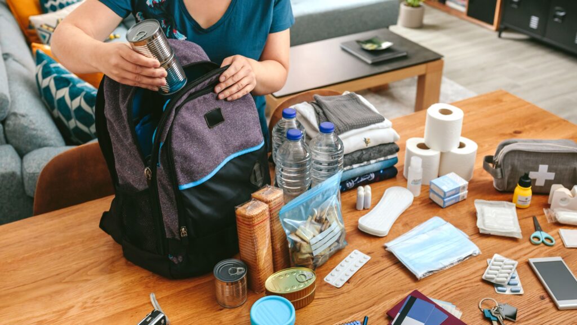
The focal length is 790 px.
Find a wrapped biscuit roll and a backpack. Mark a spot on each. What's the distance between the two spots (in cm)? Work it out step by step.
Wrapped biscuit roll: pixel (256, 241), depth ≈ 153.5 cm
Backpack: pixel (178, 167), depth ≈ 152.7 cm
Gap across the image ≈ 20.7 cm
Depth gap = 153.5 − 152.7 = 0.8 cm
Distance = √(gap across the image² + depth gap²) = √(20.7² + 0.8²) = 20.7 cm
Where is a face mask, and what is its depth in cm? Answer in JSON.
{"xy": [432, 247], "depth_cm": 168.7}
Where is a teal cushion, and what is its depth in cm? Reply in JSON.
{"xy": [67, 99], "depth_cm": 256.6}
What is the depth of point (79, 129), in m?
2.59
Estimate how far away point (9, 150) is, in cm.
244.0
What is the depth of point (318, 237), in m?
1.61
